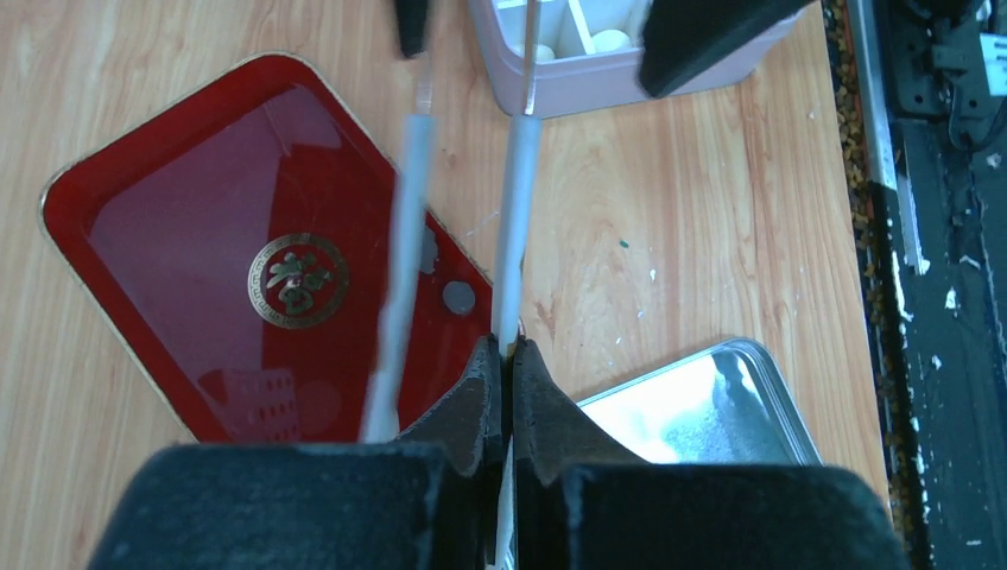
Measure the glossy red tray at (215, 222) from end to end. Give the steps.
Real span ~ 19.7 cm
Opposite edges: (160, 114), (361, 400)
Span in pixels = sqrt((361 - 160)**2 + (400 - 114)**2) = 350 px
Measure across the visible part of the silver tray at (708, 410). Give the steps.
Real span ~ 12.5 cm
Opposite edges: (581, 401), (792, 401)
Span in pixels = 792 - 581 = 211 px
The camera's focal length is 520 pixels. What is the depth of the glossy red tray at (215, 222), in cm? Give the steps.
Depth = focal length * real span / span in pixels = 520 * 19.7 / 350 = 29.3 cm
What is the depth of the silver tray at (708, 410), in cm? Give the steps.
Depth = focal length * real span / span in pixels = 520 * 12.5 / 211 = 30.8 cm
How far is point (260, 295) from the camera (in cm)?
28.7
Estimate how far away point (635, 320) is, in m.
0.307
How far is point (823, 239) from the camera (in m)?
0.329
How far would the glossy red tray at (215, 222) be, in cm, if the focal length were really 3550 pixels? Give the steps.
Depth = focal length * real span / span in pixels = 3550 * 19.7 / 350 = 199.8 cm
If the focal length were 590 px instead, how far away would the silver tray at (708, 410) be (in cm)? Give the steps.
Depth = focal length * real span / span in pixels = 590 * 12.5 / 211 = 35.0 cm
